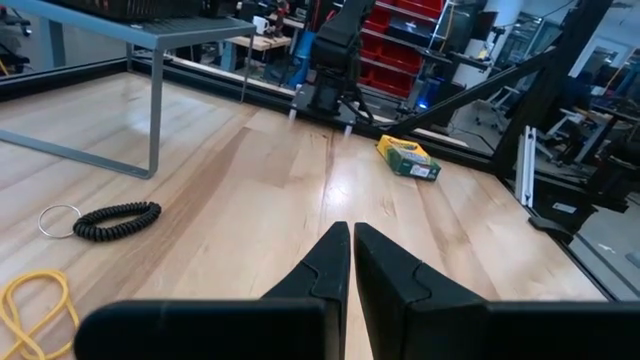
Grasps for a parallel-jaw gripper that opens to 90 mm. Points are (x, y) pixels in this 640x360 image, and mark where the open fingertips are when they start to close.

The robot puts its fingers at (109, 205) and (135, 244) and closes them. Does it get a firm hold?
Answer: Yes

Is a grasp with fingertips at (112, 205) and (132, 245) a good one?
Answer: Yes

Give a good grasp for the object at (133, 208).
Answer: [[62, 239], [169, 211]]

